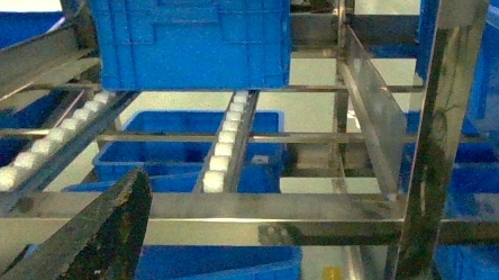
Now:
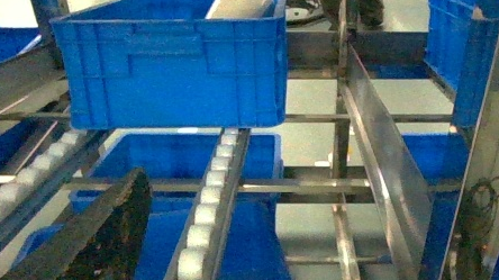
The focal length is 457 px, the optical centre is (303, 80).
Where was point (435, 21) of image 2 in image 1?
[424, 3]
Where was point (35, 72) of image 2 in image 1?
[61, 49]
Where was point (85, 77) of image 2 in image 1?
[115, 43]
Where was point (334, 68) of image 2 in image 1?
[333, 48]
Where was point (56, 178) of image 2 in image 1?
[93, 128]
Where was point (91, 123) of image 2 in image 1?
[120, 85]
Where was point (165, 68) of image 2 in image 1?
[185, 35]
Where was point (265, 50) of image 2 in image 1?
[272, 19]
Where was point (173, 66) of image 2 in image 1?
[192, 34]
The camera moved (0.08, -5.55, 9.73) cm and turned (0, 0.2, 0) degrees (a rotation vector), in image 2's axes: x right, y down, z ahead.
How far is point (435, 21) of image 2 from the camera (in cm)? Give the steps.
In image 1: (424, 3)
Lens distortion: small
Corrected for the turn = (424, 3) rotated by (0, -0.2, 0) degrees = (422, 3)
Disparity in y = 3 - 21 = -18 px
Pixels from centre = 3 - 80 = -77 px
Depth = (focal length * move down - pixels from centre * move ahead) / disparity = (457 * (-5.55) - (-77) * 9.73) / (-18) = (-2536.35 - (-749.21)) / (-18) = -1787.14 / (-18) = 99.3 cm
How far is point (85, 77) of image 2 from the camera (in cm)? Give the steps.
In image 1: (115, 43)
Lens distortion: small
Corrected for the turn = (115, 43) rotated by (0, -0.2, 0) degrees = (113, 43)
Disparity in y = 43 - 77 = -34 px
Pixels from centre = 43 - 80 = -37 px
Depth = (focal length * move down - pixels from centre * move ahead) / disparity = (457 * (-5.55) - (-37) * 9.73) / (-34) = (-2536.35 - (-360.01)) / (-34) = -2176.34 / (-34) = 64.0 cm
